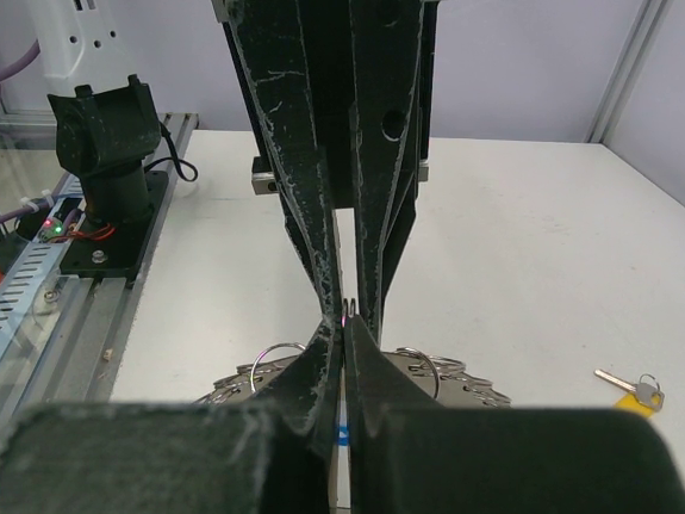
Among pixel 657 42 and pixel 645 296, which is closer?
pixel 645 296

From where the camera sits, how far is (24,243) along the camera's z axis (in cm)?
47.7

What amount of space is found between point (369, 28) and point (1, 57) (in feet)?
2.514

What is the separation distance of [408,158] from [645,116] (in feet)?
2.532

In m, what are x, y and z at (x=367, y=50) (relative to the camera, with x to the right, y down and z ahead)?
(0.007, -0.061, 0.138)

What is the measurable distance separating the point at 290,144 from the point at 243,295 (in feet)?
0.986

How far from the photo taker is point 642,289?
1.597 feet

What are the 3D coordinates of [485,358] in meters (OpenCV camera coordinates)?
(0.123, 0.087, 0.393)

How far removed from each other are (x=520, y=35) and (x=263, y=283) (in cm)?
59.5

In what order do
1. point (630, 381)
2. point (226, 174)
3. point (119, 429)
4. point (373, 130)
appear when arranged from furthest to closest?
point (226, 174)
point (630, 381)
point (373, 130)
point (119, 429)

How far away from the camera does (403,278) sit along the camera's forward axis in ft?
1.545

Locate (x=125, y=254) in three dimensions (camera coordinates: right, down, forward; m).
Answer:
(-0.213, -0.002, 0.456)

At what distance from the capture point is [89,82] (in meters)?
0.395

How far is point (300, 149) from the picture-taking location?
150 millimetres

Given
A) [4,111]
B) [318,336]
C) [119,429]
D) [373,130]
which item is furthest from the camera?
[4,111]

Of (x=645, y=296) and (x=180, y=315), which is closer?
(x=180, y=315)

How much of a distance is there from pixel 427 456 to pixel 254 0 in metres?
0.137

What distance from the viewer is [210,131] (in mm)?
711

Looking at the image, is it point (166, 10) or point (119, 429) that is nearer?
point (119, 429)

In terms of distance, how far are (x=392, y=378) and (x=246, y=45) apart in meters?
0.106

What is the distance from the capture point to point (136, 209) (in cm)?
49.1

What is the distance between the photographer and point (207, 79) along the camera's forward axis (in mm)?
725

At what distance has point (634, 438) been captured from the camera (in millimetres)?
32
